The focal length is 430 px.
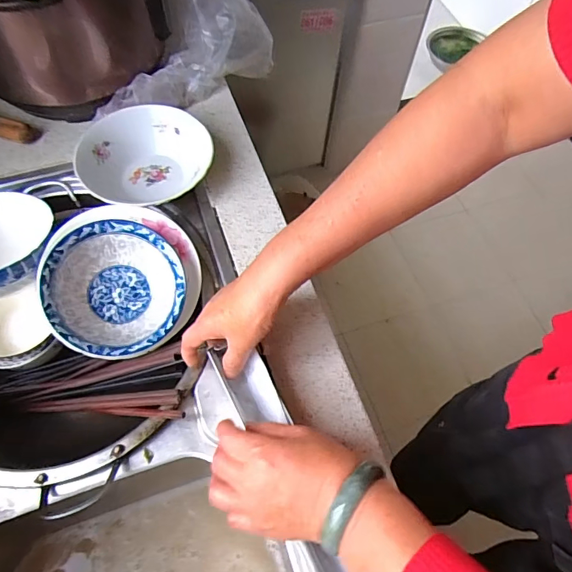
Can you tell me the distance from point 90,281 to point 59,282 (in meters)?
0.038

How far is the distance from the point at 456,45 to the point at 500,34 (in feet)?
6.554

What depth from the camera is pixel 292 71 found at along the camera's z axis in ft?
3.692

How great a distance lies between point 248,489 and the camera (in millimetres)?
310

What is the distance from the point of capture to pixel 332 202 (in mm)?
335

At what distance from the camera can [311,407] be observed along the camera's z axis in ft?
1.467

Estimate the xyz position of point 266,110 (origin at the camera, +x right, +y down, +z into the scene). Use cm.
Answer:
(-5.5, -49.9, 123.0)

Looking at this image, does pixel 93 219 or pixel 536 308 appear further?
pixel 536 308

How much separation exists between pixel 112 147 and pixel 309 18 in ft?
2.202

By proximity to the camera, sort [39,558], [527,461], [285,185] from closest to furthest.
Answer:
[527,461] → [39,558] → [285,185]

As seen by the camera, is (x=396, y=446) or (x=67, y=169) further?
(x=396, y=446)

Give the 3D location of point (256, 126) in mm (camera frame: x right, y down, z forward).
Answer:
(-86, -468, 1273)

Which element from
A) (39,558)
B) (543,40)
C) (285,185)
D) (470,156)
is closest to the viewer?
(543,40)

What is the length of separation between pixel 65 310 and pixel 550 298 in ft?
4.204

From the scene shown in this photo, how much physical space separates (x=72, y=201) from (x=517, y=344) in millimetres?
1193

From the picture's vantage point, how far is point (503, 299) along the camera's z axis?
4.204 feet

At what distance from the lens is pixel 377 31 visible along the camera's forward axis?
3.677ft

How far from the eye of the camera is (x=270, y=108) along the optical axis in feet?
4.029

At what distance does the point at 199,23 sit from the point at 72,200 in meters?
0.315

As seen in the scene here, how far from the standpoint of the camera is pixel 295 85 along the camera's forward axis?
117.4 cm

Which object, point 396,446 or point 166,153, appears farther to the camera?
point 396,446

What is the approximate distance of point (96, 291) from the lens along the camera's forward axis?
0.510 m

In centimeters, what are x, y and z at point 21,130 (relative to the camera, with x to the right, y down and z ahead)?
(-35.9, -21.1, 58.8)
